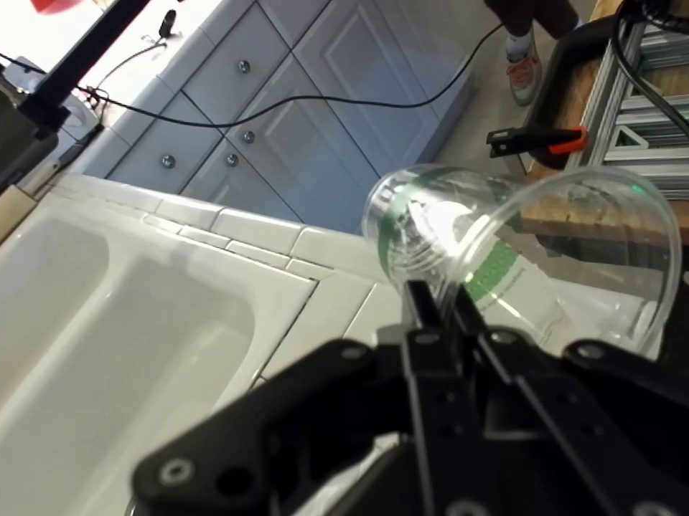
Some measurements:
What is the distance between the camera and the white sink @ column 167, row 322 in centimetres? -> 78.8 centimetres
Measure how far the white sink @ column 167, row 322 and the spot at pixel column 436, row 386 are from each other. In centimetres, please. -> 74.7 centimetres
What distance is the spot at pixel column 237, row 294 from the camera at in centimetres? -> 54.3 centimetres
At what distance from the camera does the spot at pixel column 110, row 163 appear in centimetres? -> 106.9 centimetres
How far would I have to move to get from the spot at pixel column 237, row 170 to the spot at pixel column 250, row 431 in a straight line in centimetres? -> 126.8 centimetres
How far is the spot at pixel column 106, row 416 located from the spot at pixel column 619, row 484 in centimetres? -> 80.0 centimetres
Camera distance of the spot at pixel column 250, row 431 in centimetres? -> 9.4 centimetres
